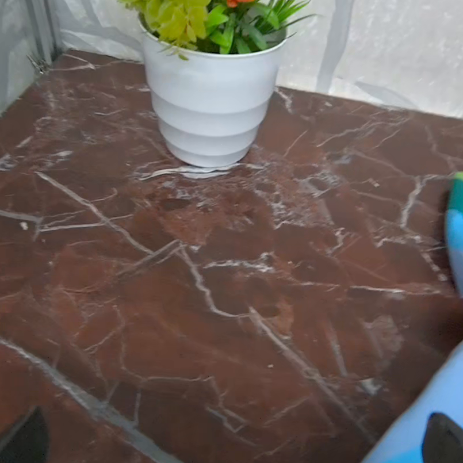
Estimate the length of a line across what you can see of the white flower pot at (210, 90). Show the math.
Actual span ≈ 10.1 cm
Edge pixels: (152, 97), (267, 105)
Span in the image = sqrt((267 - 152)^2 + (105 - 97)^2) = 115 px
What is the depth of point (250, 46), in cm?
31.7
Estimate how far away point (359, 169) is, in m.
0.406
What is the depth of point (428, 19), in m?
0.472
